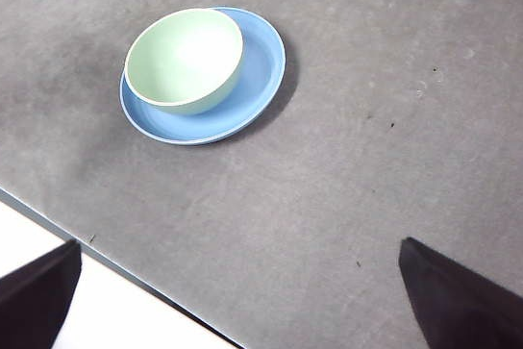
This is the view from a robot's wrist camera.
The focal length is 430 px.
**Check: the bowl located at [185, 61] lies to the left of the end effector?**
yes

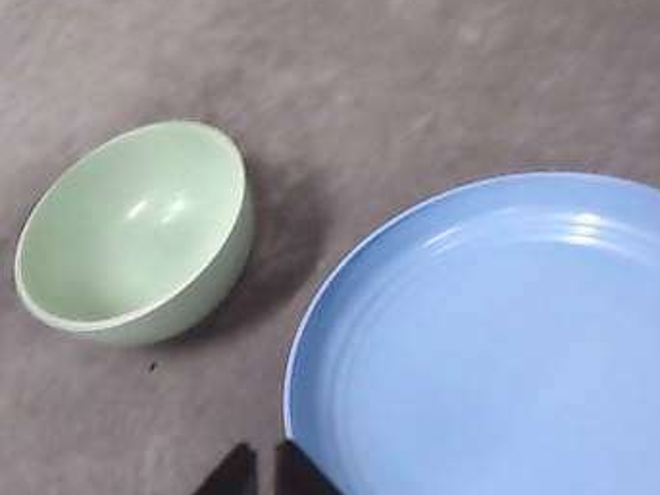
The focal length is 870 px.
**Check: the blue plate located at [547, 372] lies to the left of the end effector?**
no

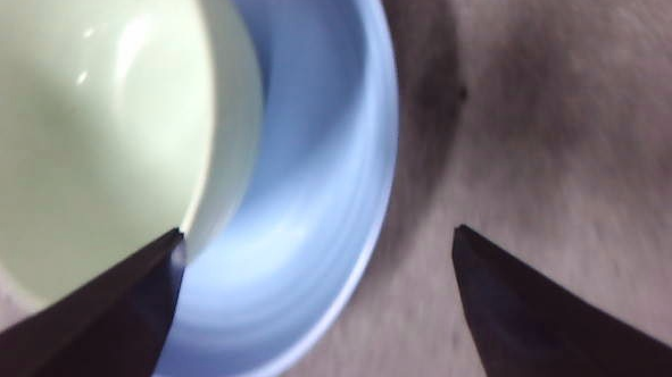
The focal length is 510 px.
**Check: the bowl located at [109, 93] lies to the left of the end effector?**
yes

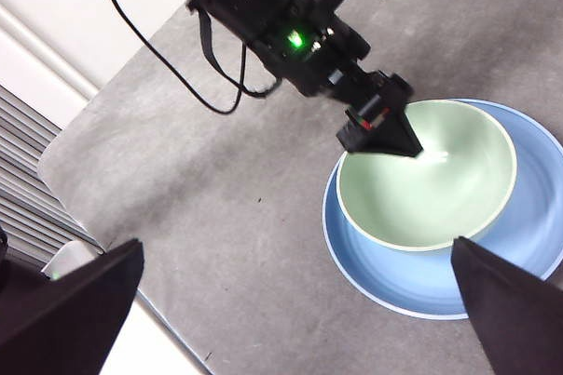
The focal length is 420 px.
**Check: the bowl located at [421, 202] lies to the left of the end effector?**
no

